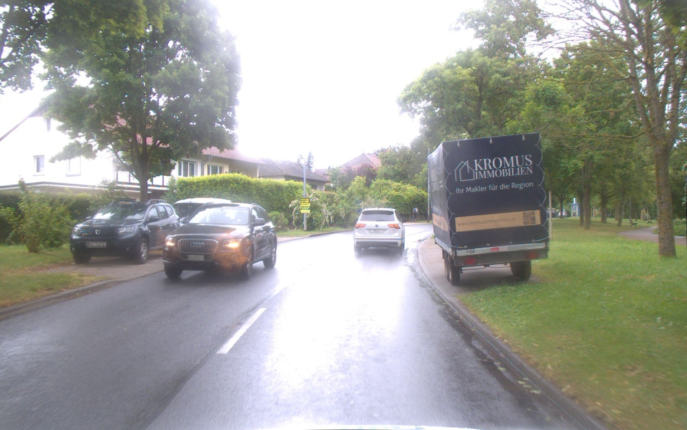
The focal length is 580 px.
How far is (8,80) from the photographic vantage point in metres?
15.1

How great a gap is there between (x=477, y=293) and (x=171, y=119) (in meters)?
14.7

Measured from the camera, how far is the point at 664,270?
36.7ft

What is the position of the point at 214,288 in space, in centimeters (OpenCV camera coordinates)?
(-258, 142, 1111)

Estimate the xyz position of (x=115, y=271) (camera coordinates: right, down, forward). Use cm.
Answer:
(-546, 133, 1350)

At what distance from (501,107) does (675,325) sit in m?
30.7

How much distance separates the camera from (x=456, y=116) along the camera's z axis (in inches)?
1141

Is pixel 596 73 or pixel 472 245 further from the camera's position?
pixel 596 73

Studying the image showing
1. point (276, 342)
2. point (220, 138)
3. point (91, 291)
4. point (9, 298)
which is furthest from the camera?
point (220, 138)

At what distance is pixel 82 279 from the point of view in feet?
36.3

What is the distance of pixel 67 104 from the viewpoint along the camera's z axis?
20.0m

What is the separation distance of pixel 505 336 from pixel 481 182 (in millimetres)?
4404

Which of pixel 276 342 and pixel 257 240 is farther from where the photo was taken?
pixel 257 240

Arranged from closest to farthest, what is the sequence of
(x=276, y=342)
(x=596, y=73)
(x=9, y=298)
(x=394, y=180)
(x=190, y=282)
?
(x=276, y=342) < (x=9, y=298) < (x=190, y=282) < (x=596, y=73) < (x=394, y=180)

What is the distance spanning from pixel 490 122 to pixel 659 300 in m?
28.5

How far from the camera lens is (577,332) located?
685cm

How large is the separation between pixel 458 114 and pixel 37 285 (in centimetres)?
2277

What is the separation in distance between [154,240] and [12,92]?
5.14 meters

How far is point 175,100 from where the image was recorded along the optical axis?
20.8 metres

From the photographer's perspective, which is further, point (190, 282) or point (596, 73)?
point (596, 73)

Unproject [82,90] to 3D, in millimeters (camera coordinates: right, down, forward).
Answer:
(-9999, -4313, 21630)

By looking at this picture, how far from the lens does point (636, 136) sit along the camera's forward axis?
1413 centimetres

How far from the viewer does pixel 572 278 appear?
11.4m
